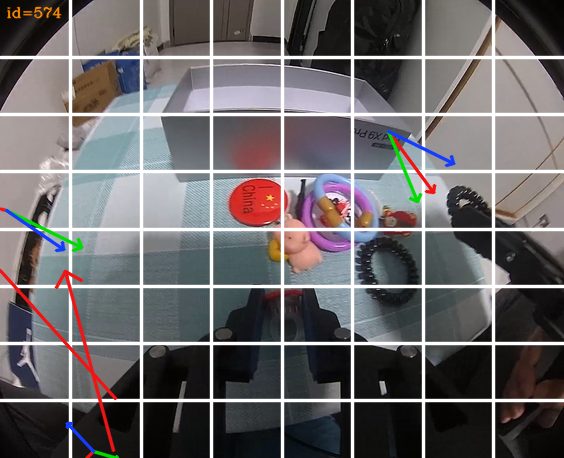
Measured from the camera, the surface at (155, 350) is 6 centimeters away.
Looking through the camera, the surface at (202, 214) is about 15 centimeters away.
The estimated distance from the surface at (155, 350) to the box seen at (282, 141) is 14 centimeters.
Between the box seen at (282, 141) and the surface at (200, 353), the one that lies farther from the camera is the box seen at (282, 141).
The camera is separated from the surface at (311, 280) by 14 centimeters.
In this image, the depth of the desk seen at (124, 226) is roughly 13 centimeters.
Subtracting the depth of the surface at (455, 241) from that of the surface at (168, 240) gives -4 centimeters.
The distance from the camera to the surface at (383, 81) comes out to 35 centimeters.
